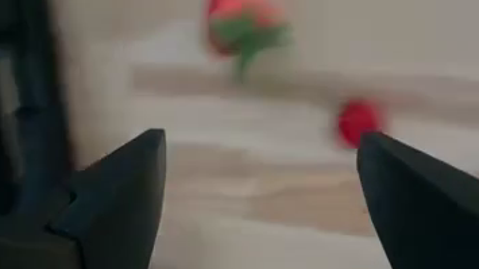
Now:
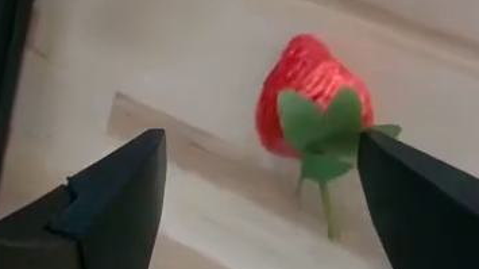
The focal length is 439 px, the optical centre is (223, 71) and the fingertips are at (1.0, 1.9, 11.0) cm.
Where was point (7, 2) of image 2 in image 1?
[41, 34]
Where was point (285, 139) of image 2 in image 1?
[219, 46]
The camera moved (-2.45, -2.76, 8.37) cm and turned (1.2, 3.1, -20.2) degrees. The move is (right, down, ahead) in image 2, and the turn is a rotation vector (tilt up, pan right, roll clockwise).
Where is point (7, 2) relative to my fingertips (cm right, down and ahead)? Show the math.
In image 1: (41, 34)
Lens distortion: small
With the camera's turn undone = (41, 34) rotated by (-1.2, -3.1, 20.2) degrees = (37, -24)
Parallax in x = 37 - 7 = 30 px
Pixels from centre = 37 - 223 = -186 px
Depth = (focal length * move right - pixels from centre * move ahead) / parallax = (439 * (-2.45) - (-186) * 8.37) / 30 = (-1075.55 - (-1556.82)) / 30 = 481.27 / 30 = 16.0 cm
Right of the camera ≈ -8.0 cm
Down from the camera ≈ -2.6 cm
From the fingertips = (right, down, depth) - fingertips = (-8.0, -2.6, 16.0) - (1.0, 1.9, 11.0) = (-9.0, -4.5, 5.0) cm
Between the fingers? no
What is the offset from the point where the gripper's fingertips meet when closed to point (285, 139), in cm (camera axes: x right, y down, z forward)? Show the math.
In image 1: (219, 46)
Lens distortion: small
With the camera's turn undone = (219, 46) rotated by (-1.2, -3.1, 20.2) degrees = (203, 51)
Parallax in y = 51 - 139 = -88 px
Pixels from centre = 51 - 71 = -20 px
Depth = (focal length * move down - pixels from centre * move ahead) / parallax = (439 * (-2.76) - (-20) * 8.37) / (-88) = (-1211.64 - (-167.4)) / (-88) = -1044.24 / (-88) = 11.9 cm
Right of the camera = (x - centre x) * depth / focal length = (285 - 223) * 11.9 / 439 = 1.7 cm
Down from the camera = (y - centre y) * depth / focal length = (139 - 71) * 11.9 / 439 = 1.8 cm
From the fingertips = (right, down, depth) - fingertips = (1.7, 1.8, 11.9) - (1.0, 1.9, 11.0) = (0.7, -0.1, 0.9) cm
Between the fingers? maybe
